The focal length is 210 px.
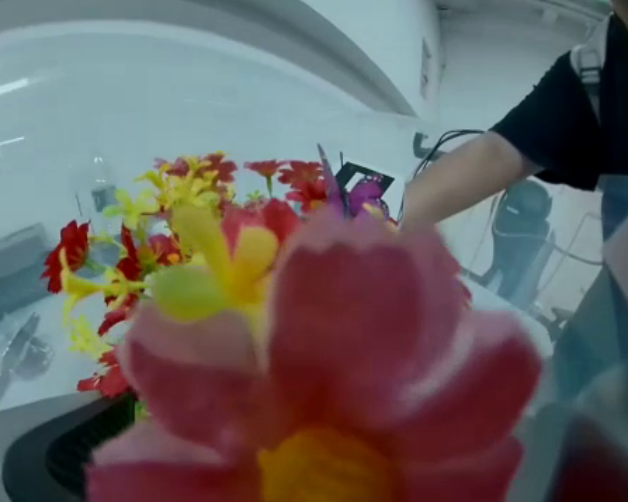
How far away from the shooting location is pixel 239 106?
0.644 m

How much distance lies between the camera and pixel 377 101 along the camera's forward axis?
4.487 ft

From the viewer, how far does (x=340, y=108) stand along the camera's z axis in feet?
3.572

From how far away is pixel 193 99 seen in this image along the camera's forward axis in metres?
0.510

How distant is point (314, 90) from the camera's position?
890mm
